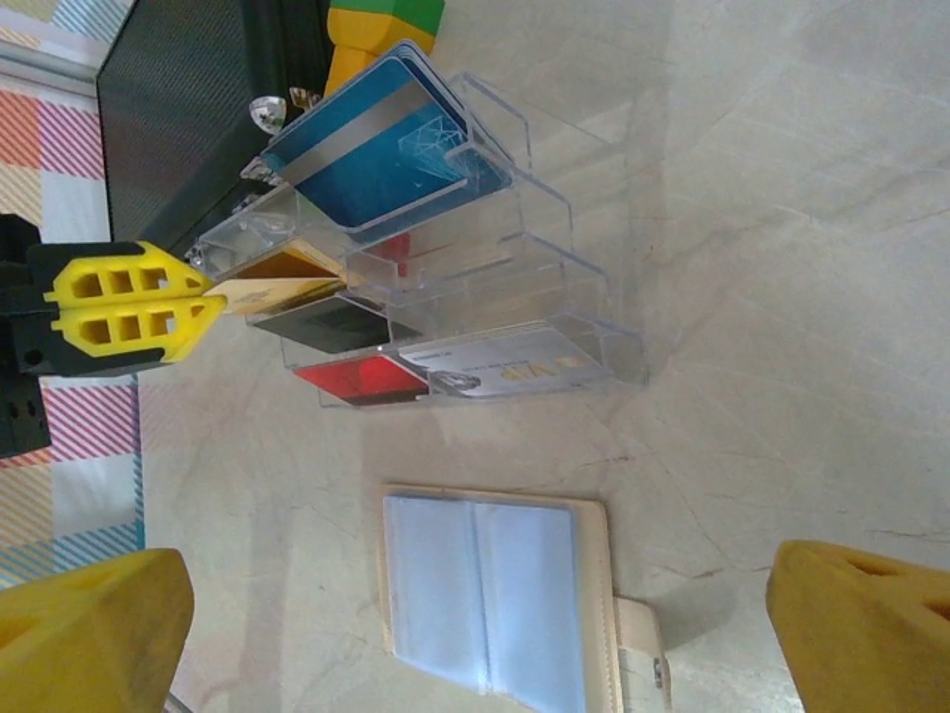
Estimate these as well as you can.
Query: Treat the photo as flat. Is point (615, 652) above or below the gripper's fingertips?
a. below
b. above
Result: a. below
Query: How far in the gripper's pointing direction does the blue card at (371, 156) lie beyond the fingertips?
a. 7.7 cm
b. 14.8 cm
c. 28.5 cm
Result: b. 14.8 cm
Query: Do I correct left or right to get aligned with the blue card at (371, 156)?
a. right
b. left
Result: b. left
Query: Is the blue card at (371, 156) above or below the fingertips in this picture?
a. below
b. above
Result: b. above
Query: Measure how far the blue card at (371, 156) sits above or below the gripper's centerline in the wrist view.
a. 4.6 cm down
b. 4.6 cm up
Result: b. 4.6 cm up
